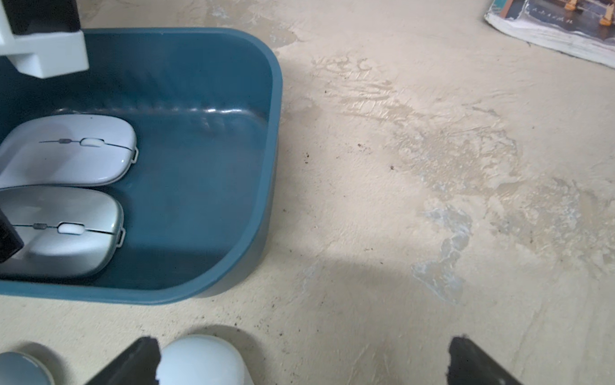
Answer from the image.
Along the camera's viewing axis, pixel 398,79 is 0.259 m out.
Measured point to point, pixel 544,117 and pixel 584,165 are 0.043 m apart.
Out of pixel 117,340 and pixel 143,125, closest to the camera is pixel 117,340.
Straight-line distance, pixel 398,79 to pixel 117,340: 0.274 m.
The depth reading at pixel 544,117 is 0.235 m.
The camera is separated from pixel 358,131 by 0.240 m.
